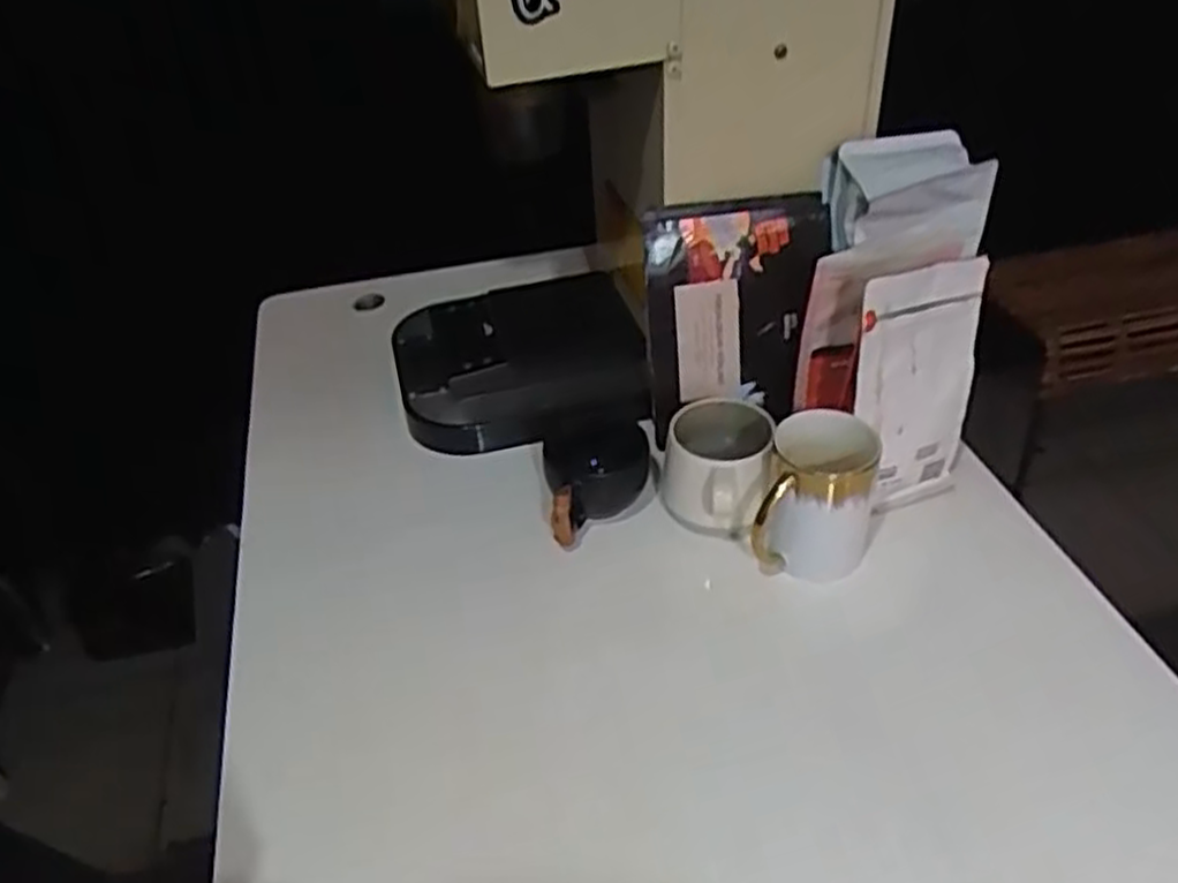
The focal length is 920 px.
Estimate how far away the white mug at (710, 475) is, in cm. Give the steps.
Edges: (717, 397), (717, 534)
Real size ~ 10.3 cm
Size in the image = 534 - 397 = 137 px
Distance = focal length * real size / size in the image = 920 * 10.3 / 137 = 69.2 cm
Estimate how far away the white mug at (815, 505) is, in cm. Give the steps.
Edges: (836, 410), (800, 579)
Real size ~ 12.2 cm
Size in the image = sqrt((836 - 800)**2 + (579 - 410)**2) = 173 px
Distance = focal length * real size / size in the image = 920 * 12.2 / 173 = 64.9 cm
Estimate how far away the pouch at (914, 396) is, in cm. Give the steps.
Edges: (927, 266), (897, 505)
Real size ~ 17.7 cm
Size in the image = sqrt((927 - 897)**2 + (505 - 266)**2) = 241 px
Distance = focal length * real size / size in the image = 920 * 17.7 / 241 = 67.6 cm
